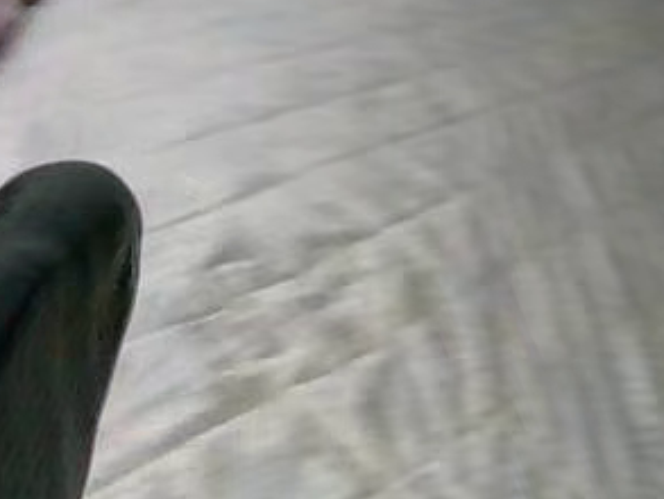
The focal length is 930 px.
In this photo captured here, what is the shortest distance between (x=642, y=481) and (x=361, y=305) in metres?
0.23

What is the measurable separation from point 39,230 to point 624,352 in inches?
25.86

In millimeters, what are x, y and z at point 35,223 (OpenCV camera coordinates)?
(-27, -2, 84)

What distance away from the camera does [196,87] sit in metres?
0.89

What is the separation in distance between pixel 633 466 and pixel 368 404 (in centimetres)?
17.6

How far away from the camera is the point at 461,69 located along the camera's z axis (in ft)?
3.38

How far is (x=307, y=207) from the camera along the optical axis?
2.518ft

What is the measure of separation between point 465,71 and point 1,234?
0.98 metres

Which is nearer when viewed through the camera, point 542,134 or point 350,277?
point 350,277

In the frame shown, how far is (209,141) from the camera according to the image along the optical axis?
0.82 meters

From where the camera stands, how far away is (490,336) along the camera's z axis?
26.64 inches

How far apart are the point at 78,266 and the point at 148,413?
1.668ft

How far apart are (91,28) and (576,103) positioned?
53.2cm

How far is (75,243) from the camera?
0.08m

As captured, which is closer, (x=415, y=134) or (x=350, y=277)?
(x=350, y=277)

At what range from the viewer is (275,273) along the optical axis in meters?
0.69

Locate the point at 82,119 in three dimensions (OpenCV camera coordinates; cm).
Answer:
(-22.0, -11.6, 81.9)

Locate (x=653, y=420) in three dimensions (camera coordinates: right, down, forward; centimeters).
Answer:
(22.2, 11.7, 63.5)

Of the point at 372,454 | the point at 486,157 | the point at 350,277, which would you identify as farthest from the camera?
the point at 486,157

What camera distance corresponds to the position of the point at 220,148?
81.8 cm

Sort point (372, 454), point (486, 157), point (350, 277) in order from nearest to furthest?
1. point (372, 454)
2. point (350, 277)
3. point (486, 157)

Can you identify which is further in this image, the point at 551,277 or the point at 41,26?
the point at 41,26

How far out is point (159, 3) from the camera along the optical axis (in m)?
1.03
